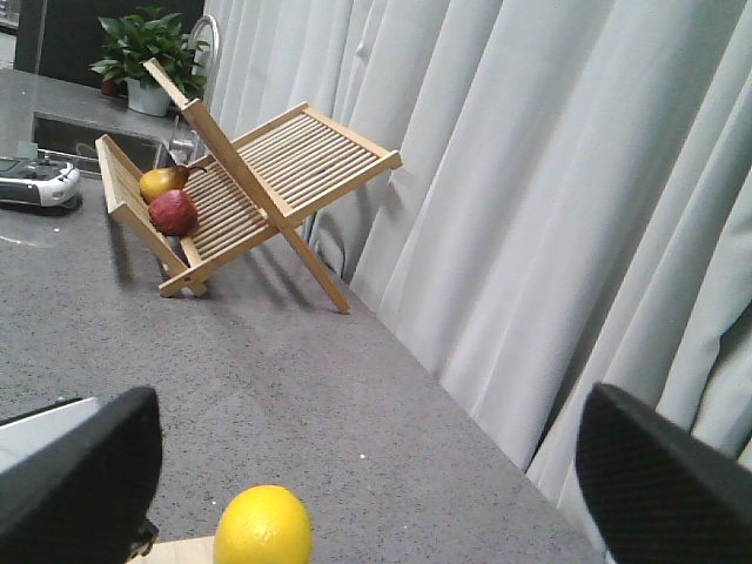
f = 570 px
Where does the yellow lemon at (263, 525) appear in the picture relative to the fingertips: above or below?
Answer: Below
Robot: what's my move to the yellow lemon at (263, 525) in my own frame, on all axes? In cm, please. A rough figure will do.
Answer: Left 7 cm, down 21 cm and forward 19 cm
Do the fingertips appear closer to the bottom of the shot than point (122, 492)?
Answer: No
